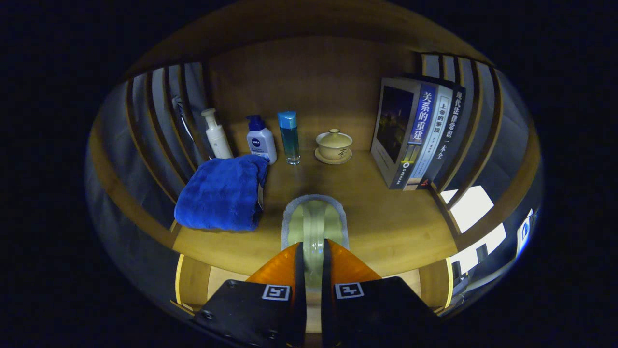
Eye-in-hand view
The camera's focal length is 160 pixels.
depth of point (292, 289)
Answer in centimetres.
6.1 centimetres

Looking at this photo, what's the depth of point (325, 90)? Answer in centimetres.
33.2 centimetres

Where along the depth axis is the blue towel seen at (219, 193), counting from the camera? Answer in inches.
8.8 inches

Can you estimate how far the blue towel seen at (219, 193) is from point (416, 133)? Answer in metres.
0.332 metres

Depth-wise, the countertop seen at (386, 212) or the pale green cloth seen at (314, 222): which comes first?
The pale green cloth

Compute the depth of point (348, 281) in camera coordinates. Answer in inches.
2.7 inches

